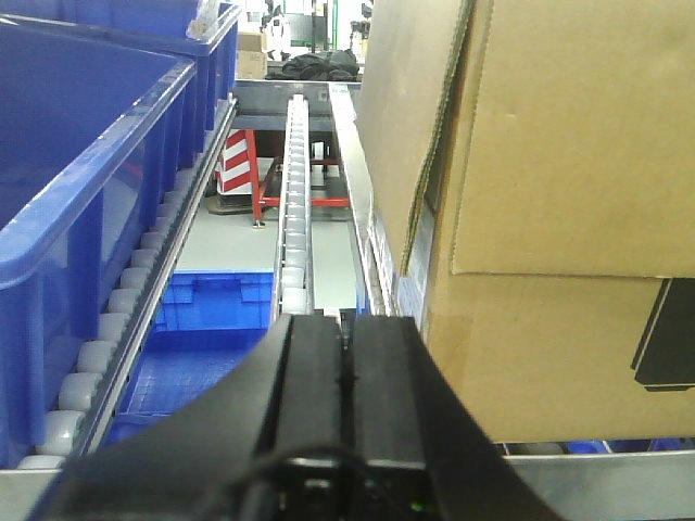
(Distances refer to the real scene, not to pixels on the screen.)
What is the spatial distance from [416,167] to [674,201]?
4.43 inches

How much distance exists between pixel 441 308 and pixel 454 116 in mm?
94

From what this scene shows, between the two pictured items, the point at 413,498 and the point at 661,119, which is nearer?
the point at 413,498

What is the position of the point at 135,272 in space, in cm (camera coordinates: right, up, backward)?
(-18.7, -3.3, -50.3)

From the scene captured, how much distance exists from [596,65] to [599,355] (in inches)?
6.04

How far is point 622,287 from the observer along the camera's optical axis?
10.36 inches

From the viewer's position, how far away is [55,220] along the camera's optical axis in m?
0.271

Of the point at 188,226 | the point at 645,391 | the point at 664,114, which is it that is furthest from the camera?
the point at 188,226

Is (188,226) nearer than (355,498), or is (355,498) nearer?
(355,498)

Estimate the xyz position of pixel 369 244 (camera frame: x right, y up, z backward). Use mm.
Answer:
(31, -7, -496)

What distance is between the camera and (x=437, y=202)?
0.814 ft

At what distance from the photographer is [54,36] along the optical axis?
56.7cm

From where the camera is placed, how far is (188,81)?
23.56 inches

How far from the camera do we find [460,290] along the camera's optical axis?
0.259 meters

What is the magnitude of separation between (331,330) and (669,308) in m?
0.238

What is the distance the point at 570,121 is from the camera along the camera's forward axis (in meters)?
0.219

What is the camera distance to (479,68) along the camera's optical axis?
211 mm
